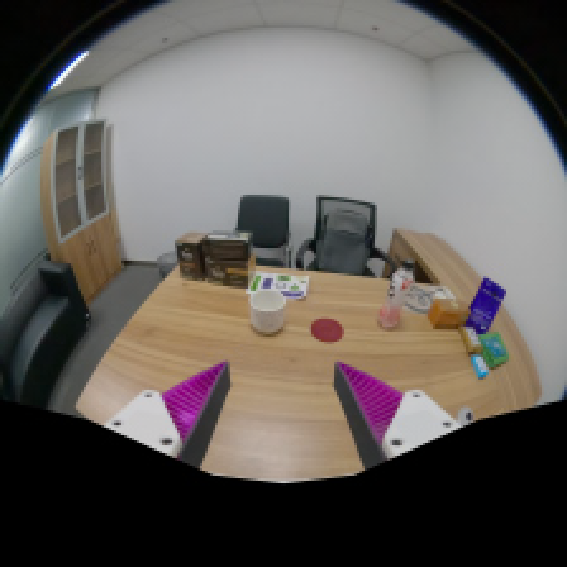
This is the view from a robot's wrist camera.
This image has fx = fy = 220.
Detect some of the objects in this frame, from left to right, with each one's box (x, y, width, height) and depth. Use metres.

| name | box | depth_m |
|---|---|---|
| brown cardboard box | [175, 233, 30, 48] | 0.677 |
| brown cardboard box | [202, 230, 51, 31] | 0.656 |
| brown cardboard box | [205, 256, 51, 33] | 0.695 |
| black office chair | [235, 195, 56, 71] | 1.573 |
| white printed paper | [246, 271, 63, 28] | 0.756 |
| white mug | [251, 291, 35, 43] | 0.597 |
| black office chair | [296, 195, 101, 81] | 1.322 |
| dark red round coaster | [311, 319, 33, 23] | 0.580 |
| pink plastic bottle | [377, 261, 38, 68] | 0.506 |
| orange box | [428, 299, 43, 30] | 0.546 |

